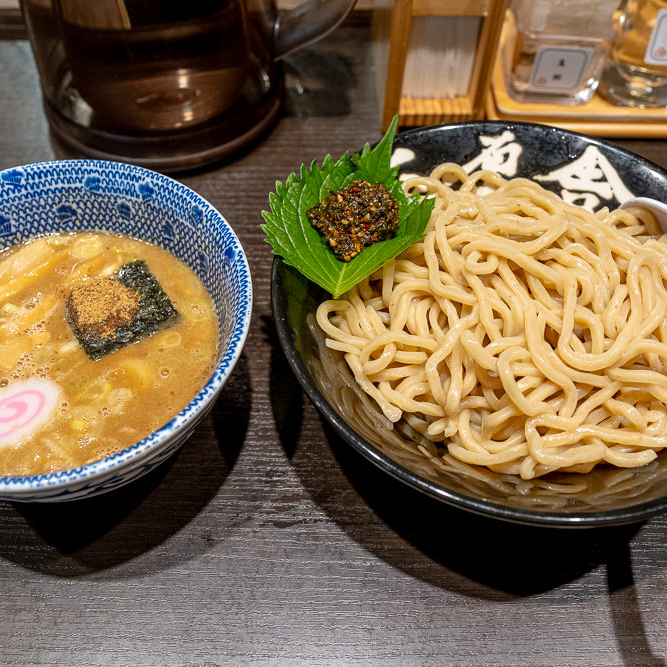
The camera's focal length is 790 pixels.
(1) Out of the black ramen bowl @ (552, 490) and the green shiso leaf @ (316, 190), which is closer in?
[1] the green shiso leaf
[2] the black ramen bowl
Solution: 2
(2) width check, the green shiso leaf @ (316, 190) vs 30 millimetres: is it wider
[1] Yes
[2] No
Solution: 1
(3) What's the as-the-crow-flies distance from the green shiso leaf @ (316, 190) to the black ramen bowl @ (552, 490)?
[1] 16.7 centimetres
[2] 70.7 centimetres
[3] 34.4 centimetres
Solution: 1
